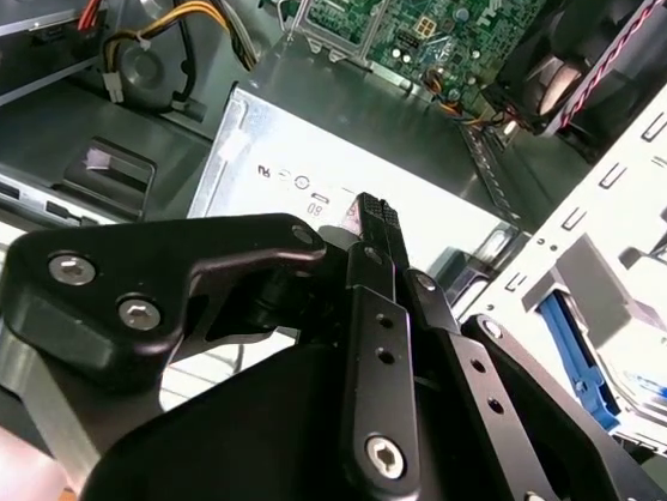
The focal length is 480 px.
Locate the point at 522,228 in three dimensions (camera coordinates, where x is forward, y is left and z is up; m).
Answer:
(0.214, -0.086, 0.010)

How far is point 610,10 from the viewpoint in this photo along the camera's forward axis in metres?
0.19

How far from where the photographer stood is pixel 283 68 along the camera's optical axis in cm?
23.4

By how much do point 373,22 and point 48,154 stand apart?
198 mm

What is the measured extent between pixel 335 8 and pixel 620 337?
255 mm

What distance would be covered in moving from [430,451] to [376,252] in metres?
0.06

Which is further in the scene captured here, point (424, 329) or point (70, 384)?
point (424, 329)

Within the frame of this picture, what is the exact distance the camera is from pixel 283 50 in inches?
10.27

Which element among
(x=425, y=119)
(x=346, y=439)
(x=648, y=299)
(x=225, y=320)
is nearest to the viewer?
(x=346, y=439)

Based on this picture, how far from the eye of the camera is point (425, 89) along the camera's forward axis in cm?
31.7

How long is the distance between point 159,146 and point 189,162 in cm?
2.3

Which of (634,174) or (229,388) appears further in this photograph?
(634,174)

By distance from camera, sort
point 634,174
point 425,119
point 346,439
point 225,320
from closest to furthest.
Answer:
point 346,439
point 225,320
point 634,174
point 425,119

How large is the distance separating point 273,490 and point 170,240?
0.05 meters

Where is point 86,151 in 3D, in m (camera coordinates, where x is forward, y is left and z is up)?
(0.210, 0.108, 0.043)

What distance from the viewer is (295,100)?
0.684 feet

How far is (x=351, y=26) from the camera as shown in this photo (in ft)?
0.96

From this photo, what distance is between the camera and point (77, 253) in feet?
0.25

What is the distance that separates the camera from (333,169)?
8.05 inches

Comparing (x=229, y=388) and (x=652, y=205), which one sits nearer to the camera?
(x=229, y=388)

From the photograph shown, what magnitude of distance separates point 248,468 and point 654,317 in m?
0.45

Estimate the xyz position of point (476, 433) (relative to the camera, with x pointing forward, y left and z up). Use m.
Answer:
(0.076, -0.023, -0.030)

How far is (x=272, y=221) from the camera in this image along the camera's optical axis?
0.11m
